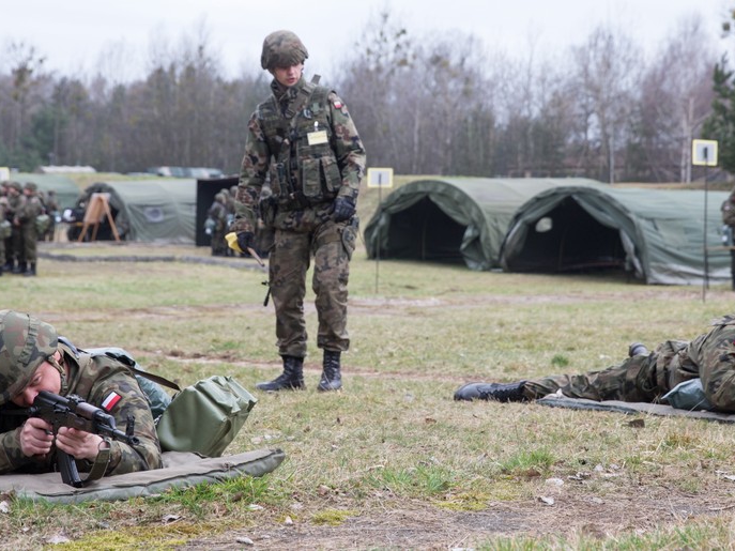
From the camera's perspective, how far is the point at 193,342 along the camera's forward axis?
1155 centimetres

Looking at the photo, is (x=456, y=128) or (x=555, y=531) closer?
(x=555, y=531)

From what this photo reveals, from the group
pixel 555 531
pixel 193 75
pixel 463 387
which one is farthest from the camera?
pixel 193 75

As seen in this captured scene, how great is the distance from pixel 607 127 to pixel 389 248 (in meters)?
33.5

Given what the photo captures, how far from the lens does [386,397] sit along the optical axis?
744 cm

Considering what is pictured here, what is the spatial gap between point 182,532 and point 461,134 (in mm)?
58436

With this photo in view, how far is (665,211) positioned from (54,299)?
12.7 meters

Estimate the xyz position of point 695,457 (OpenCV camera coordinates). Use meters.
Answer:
(1.44, 0.80, 5.18)

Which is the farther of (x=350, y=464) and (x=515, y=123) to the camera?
(x=515, y=123)

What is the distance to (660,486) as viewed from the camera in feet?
15.5

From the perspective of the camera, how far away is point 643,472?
4958 millimetres

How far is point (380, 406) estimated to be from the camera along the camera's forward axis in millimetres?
7007

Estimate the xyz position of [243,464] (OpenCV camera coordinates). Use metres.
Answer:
(-0.48, 0.74, 4.63)

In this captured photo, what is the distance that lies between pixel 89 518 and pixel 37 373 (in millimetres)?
555

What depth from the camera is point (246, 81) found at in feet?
255

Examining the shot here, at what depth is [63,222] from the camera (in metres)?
40.5

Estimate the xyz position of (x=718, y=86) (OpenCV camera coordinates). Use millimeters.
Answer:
(11599, -6260, 39007)

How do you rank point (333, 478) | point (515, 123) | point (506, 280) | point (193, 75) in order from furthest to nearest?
point (193, 75) → point (515, 123) → point (506, 280) → point (333, 478)

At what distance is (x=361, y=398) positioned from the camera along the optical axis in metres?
7.28

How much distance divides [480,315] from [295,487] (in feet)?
34.7

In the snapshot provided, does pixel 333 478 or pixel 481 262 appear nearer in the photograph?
pixel 333 478

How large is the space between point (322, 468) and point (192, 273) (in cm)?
2012

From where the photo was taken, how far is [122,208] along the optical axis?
39516mm
